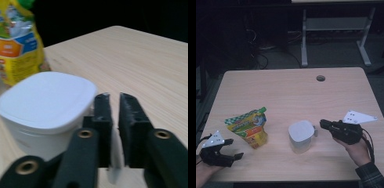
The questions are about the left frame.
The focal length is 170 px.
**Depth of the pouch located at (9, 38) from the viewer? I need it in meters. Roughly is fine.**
0.26 meters.

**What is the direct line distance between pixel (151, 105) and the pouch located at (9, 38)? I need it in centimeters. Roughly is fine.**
25 centimeters.

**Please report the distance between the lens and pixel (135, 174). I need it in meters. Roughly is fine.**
0.20 meters.

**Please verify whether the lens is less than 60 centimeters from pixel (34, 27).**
Yep.

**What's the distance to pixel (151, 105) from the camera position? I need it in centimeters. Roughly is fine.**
29 centimeters.

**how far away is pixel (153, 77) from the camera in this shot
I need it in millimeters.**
361 millimeters.

